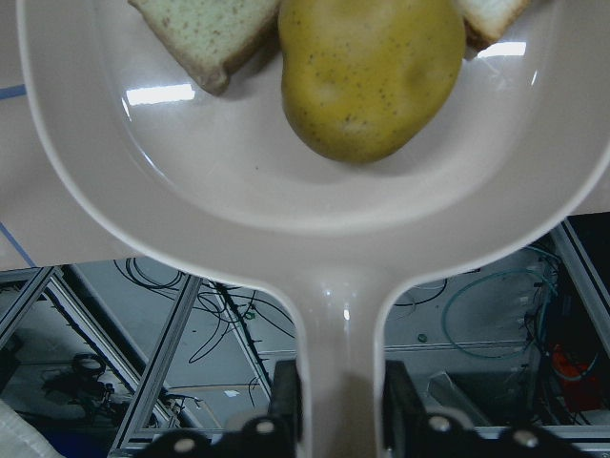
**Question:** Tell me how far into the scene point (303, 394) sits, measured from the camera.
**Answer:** roughly 0.142 m

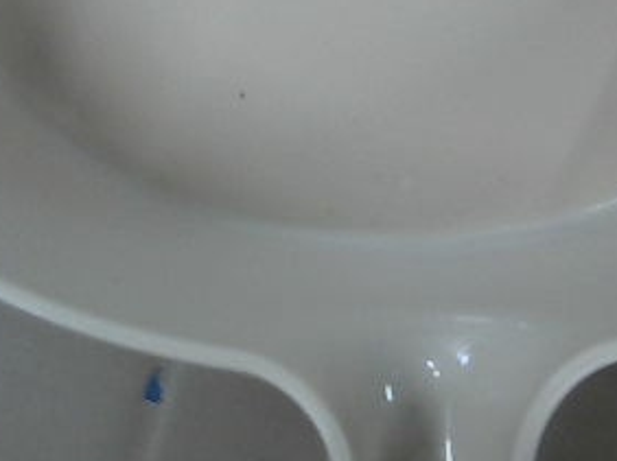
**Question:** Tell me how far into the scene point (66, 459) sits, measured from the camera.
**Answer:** roughly 0.428 m

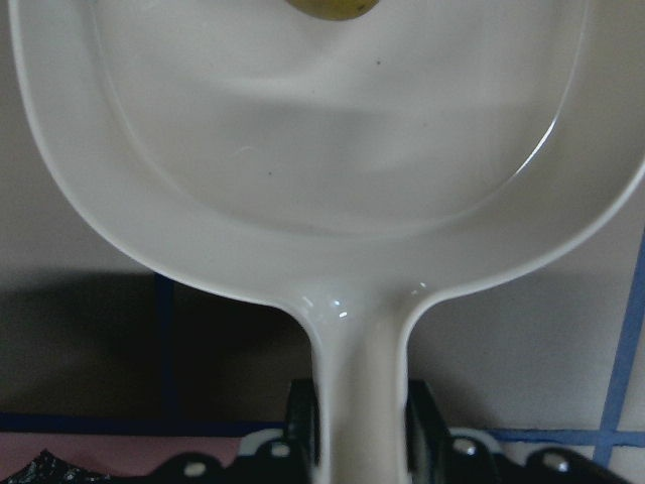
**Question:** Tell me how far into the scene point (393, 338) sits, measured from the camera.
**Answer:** roughly 0.159 m

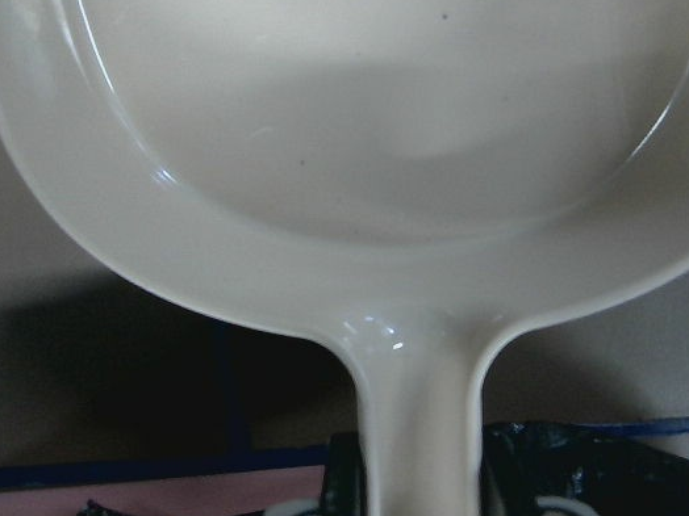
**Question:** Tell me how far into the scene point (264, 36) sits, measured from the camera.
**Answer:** roughly 0.211 m

